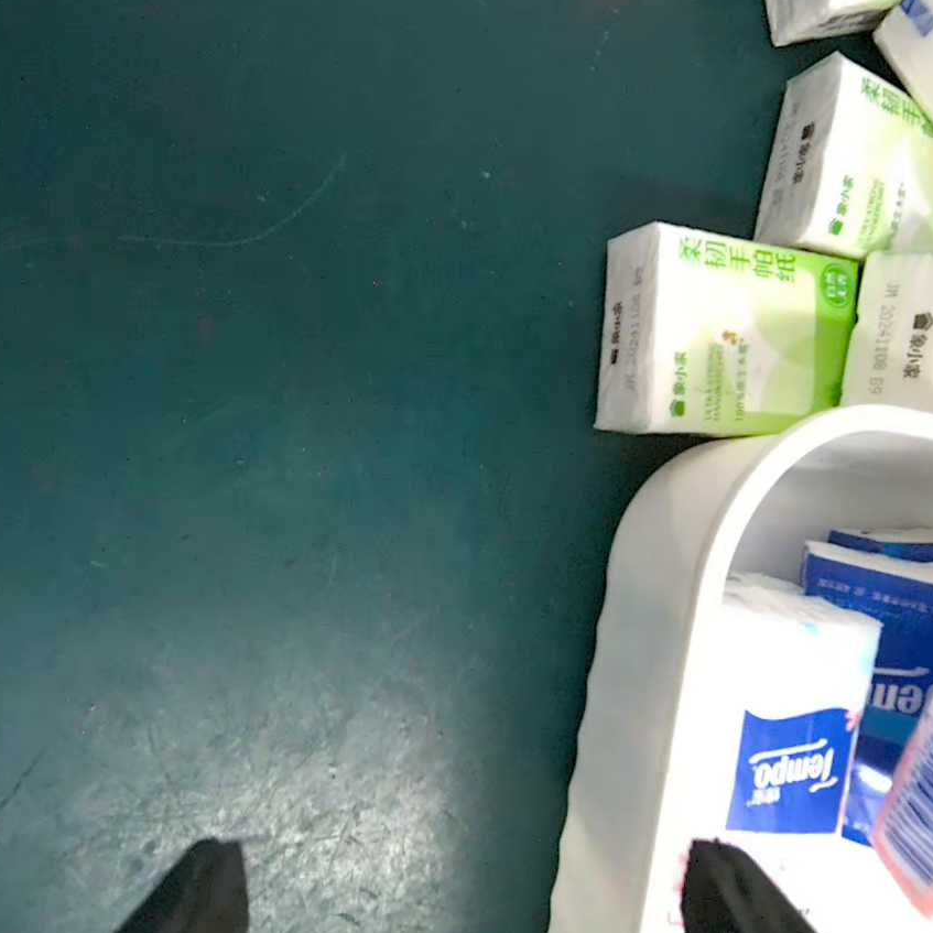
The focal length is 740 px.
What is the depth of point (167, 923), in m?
0.08
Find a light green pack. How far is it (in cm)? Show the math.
Location: (725, 313)
Opposite edges: (604, 325), (847, 342)
Size in pixels = sqrt((847 - 604)**2 + (342 - 325)**2) = 244 px
True size ~ 7.2 cm
Depth = focal length * true size / size in pixels = 740 * 7.2 / 244 = 21.8 cm
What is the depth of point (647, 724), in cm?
17.6
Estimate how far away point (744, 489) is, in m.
0.17
